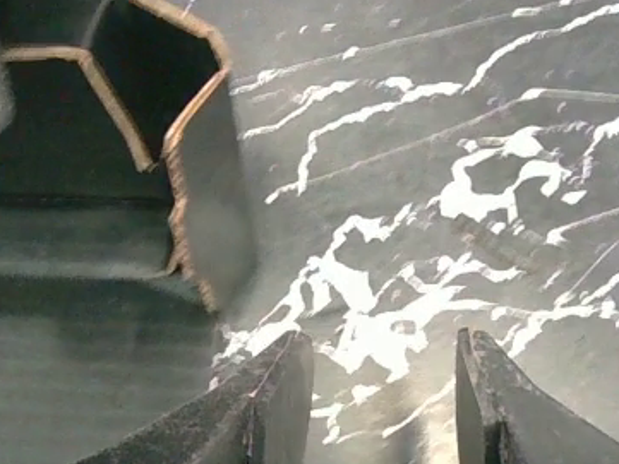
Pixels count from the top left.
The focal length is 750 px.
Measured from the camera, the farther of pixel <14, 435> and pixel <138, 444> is pixel <14, 435>.
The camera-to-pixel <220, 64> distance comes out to 16.7 centimetres.
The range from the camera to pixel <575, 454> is 7.8 centimetres.
